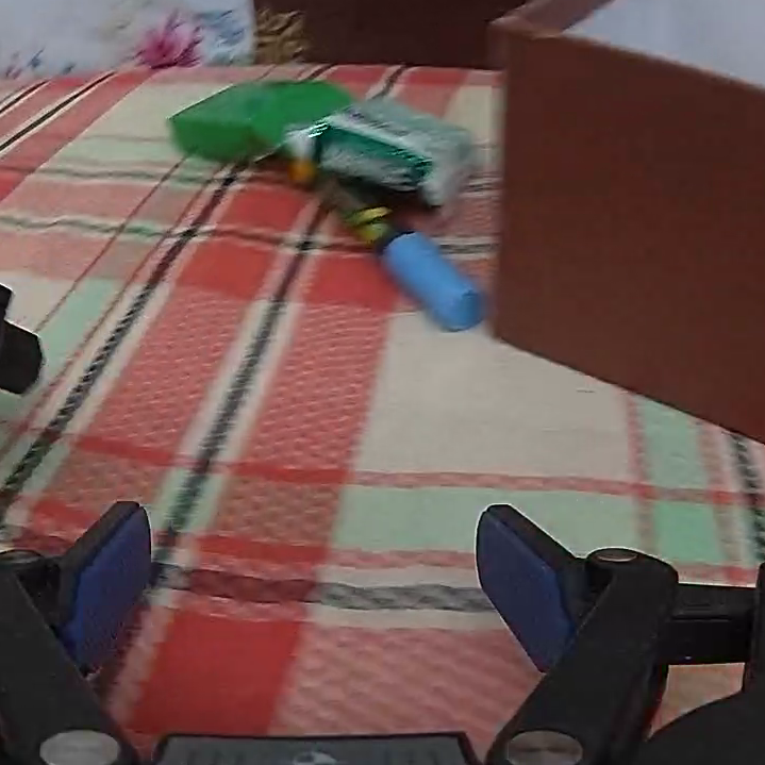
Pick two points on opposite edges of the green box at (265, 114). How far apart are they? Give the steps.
Physical size ≈ 8.5 cm
Edge pixels: (178, 149), (339, 85)
Apparent size = √((339 - 178)² + (149 - 85)²) = 173 px
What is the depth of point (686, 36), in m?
0.31
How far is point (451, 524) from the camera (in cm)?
18.9
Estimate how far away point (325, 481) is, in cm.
20.5
